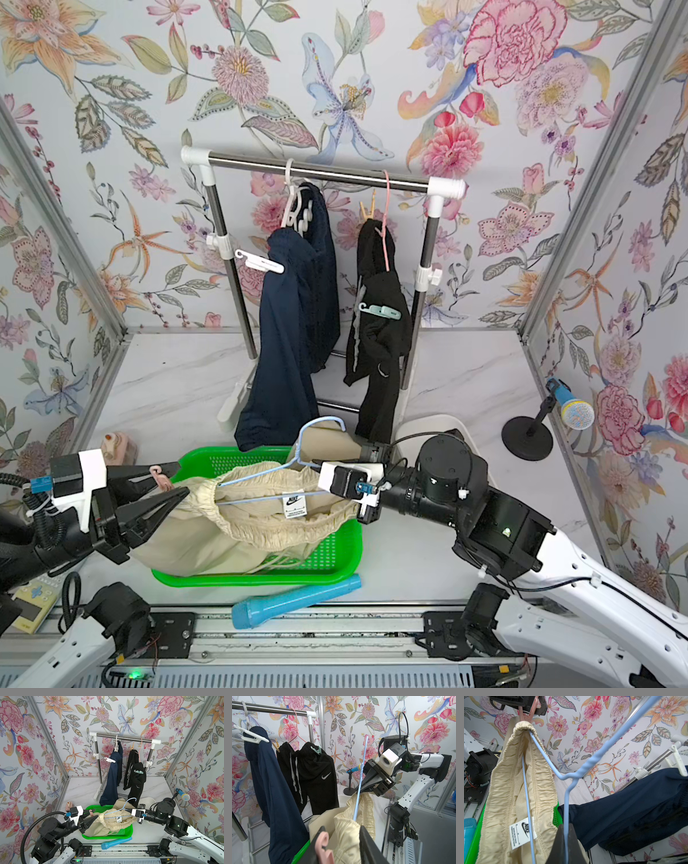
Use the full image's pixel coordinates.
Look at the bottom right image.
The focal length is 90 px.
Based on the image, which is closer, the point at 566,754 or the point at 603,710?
the point at 603,710

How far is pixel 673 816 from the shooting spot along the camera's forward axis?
35.3 centimetres

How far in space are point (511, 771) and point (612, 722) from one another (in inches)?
31.41

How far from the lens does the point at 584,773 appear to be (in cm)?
7.0

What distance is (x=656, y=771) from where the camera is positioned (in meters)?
0.265

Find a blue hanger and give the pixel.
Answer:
(593,758)

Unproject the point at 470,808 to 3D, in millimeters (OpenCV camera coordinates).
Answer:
(-378, 94, 298)

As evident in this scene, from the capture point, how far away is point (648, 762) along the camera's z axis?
0.638 metres

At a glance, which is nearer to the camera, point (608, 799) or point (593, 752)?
point (608, 799)

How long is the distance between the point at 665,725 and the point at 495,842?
35.01 inches

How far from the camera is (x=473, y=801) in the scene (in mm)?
305

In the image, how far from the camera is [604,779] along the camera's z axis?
2.764ft

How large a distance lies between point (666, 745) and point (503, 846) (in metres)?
0.817

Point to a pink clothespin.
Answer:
[524,716]

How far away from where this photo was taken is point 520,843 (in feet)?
0.459

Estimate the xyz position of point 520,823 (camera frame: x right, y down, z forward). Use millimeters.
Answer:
(-92, 68, 149)

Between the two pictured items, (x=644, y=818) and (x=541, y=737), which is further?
(x=541, y=737)

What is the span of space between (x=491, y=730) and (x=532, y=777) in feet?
2.052

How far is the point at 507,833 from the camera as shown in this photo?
148 millimetres
